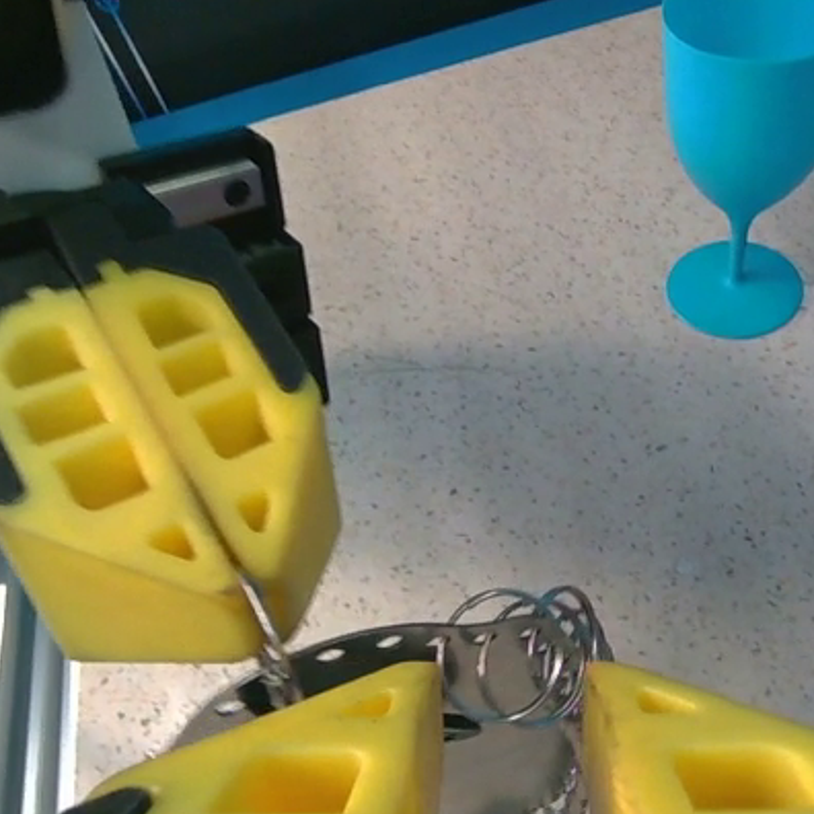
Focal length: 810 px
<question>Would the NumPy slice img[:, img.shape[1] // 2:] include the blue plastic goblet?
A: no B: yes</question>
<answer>B</answer>
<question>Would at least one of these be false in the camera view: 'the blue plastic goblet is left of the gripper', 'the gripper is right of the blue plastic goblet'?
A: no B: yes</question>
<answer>B</answer>
